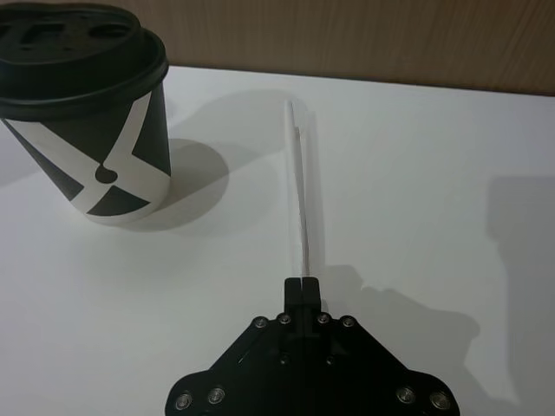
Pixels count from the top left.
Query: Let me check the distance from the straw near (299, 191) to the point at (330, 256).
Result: ~54 millimeters
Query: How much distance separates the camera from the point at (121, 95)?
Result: ~150 millimeters
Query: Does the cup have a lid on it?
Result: Yes, the cup has a lid on it.
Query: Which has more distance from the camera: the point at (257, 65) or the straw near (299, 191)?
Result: The point at (257, 65)
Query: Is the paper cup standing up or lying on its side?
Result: The cup is standing upright.
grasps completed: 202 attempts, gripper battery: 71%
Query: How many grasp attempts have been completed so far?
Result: 202 grasp attempts have been completed.
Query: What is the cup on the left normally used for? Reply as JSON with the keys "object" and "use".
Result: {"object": "disposable cup", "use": "holding drinks such as coffee"}
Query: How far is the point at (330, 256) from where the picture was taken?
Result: ~209 millimeters
